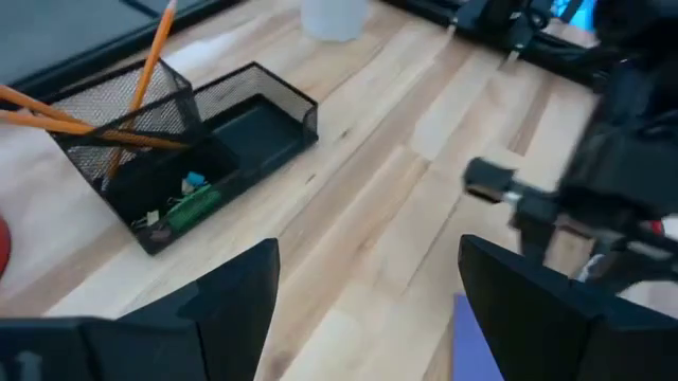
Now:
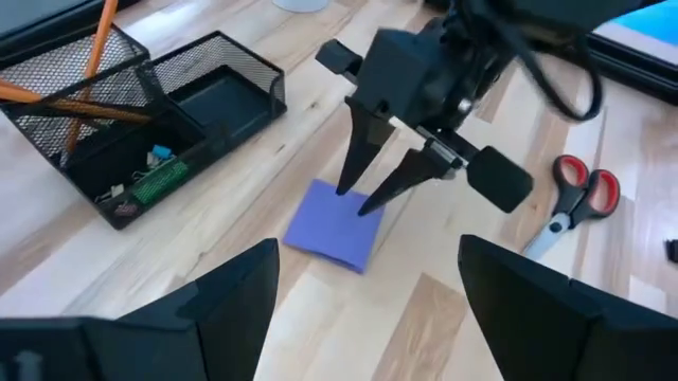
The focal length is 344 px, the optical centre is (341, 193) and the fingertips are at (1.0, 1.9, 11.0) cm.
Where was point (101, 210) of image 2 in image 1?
[136, 234]
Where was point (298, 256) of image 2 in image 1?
[327, 289]
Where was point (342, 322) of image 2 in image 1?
[372, 362]
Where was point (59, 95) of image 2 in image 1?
[106, 128]
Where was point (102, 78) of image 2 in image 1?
[146, 111]
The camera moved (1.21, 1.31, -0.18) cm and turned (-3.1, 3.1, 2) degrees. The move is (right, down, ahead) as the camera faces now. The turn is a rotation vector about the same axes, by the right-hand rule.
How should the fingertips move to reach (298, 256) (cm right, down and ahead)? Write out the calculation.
In image 1: (327, 289)
Lens distortion: small
With the camera's turn undone = (327, 289) rotated by (3.1, -3.1, -2) degrees = (312, 270)
Shift in x = 312 - 298 = 14 px
Pixels from centre = 312 - 341 = -29 px
Depth = (focal length * move right - pixels from centre * move ahead) / shift = (344 * 1.21 - (-29) * (-0.18)) / 14 = (416.24 - 5.22) / 14 = 411.02 / 14 = 29.4 cm
Right of the camera = (x - centre x) * depth / focal length = (298 - 341) * 29.4 / 344 = -3.7 cm
Down from the camera = (y - centre y) * depth / focal length = (256 - 193) * 29.4 / 344 = 5.4 cm
Offset = (right, down, depth) - fingertips = (-3.7, 5.4, 29.4) - (1.0, 1.9, 11.0) = (-4.7, 3.5, 18.4) cm
If I closed now, would that point be between the fingertips? no
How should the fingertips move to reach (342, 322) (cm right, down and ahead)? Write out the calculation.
In image 1: (372, 362)
Lens distortion: small, but the point shifts too little to triangulate reliably
Depth ≈ 27.3 cm
Right of the camera = (x - centre x) * depth / focal length = (342 - 341) * 27.3 / 344 = 0.1 cm
Down from the camera = (y - centre y) * depth / focal length = (322 - 193) * 27.3 / 344 = 10.2 cm
Offset = (right, down, depth) - fingertips = (0.1, 10.2, 27.3) - (1.0, 1.9, 11.0) = (-0.9, 8.3, 16.3) cm
If I closed now, would that point be between the fingertips? no
